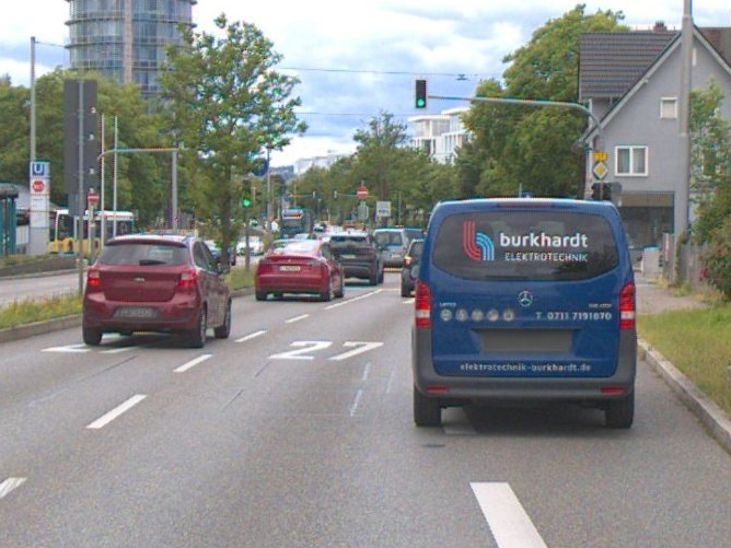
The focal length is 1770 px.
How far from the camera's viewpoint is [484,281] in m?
13.8

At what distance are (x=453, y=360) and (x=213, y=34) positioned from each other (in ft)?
123

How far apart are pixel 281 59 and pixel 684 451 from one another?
3949cm

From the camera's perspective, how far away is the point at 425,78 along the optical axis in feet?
185

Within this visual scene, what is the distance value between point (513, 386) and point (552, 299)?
0.72 m

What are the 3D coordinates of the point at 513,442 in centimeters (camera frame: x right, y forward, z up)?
(115, 1370, -124)

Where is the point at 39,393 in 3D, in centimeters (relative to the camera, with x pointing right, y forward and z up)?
(-318, 1745, -110)

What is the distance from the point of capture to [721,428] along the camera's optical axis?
14.4 m

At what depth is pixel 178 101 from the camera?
51568 millimetres

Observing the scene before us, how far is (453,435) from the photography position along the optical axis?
14.1m

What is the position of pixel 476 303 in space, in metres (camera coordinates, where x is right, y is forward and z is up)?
(0.88, 13.81, -0.22)

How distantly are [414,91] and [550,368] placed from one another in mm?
42871

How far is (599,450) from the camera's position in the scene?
13.1 metres

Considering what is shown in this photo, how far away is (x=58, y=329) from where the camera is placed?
27.7 m

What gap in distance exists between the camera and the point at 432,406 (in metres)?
14.5

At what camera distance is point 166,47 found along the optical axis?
166 ft
